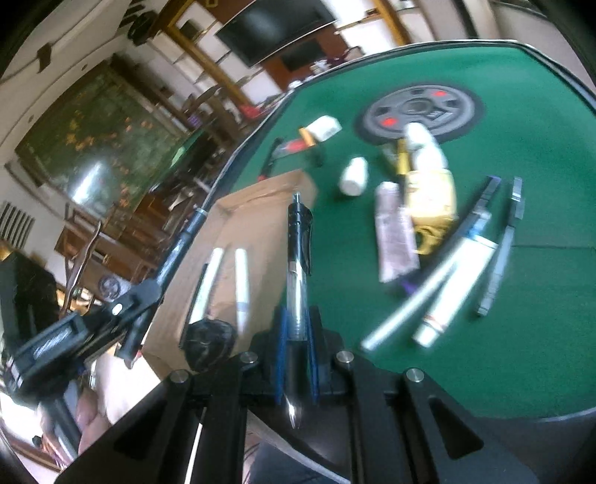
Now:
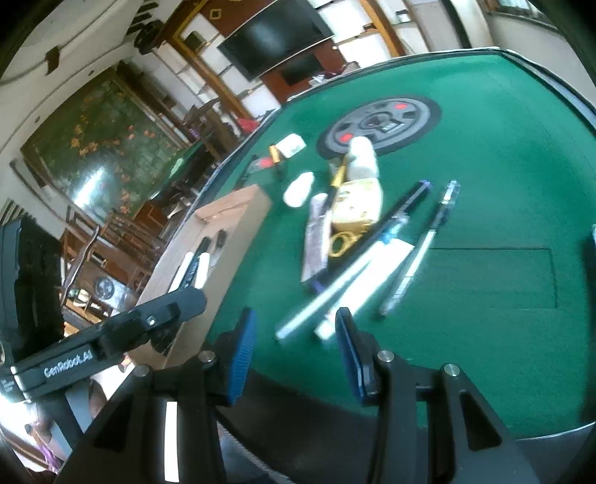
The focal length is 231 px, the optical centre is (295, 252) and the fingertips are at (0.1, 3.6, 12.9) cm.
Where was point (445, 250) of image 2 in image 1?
[522, 247]
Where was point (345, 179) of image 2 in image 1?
[411, 168]
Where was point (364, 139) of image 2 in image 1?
[420, 125]
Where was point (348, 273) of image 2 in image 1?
[440, 271]
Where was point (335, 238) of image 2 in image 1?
[415, 232]
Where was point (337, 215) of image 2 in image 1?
[414, 207]
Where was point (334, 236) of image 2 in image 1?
[414, 231]
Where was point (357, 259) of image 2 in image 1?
[448, 257]
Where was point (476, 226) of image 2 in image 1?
[544, 224]
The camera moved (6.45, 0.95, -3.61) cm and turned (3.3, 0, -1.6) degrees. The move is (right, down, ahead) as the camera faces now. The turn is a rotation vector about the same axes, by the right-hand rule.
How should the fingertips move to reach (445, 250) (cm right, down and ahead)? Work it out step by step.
Match in image 1: (522, 247)
Lens distortion: too large to triangulate
Depth by eye ≈ 14.9 cm
Right of the camera ≈ 11.4 cm
Down from the camera ≈ -0.2 cm
Offset = (right, down, depth) − fingertips = (11.4, -0.2, 14.9) − (0.1, 3.6, 12.9) = (11.3, -3.8, 2.0) cm
Between the fingers? no
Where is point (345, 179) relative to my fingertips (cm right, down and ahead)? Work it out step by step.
Match in image 1: (411, 168)
Lens distortion: too large to triangulate
Depth by eye ≈ 25.0 cm
Right of the camera ≈ 5.7 cm
Down from the camera ≈ -8.3 cm
Offset = (right, down, depth) − fingertips = (5.7, -8.3, 25.0) − (0.1, 3.6, 12.9) = (5.6, -11.9, 12.1) cm
Between the fingers? no
